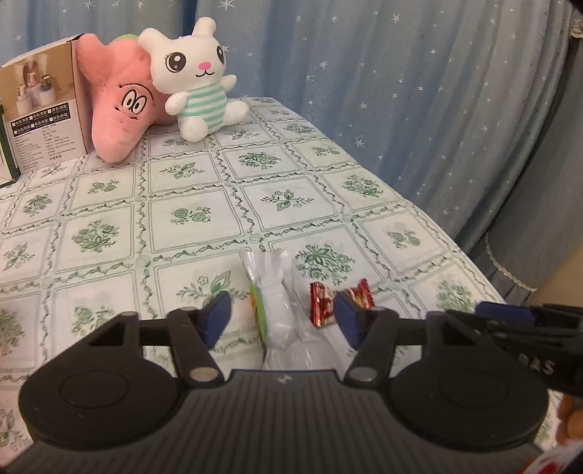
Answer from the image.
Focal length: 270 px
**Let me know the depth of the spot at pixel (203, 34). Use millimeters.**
It's about 310 millimeters away.

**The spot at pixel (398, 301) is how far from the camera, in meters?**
About 0.212 meters from the camera.

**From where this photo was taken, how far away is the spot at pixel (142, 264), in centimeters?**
Roughly 20.3 centimeters from the viewpoint.

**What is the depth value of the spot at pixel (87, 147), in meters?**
About 0.319 meters from the camera.

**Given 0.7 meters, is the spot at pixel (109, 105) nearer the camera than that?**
Yes

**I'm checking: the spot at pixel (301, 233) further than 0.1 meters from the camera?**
Yes

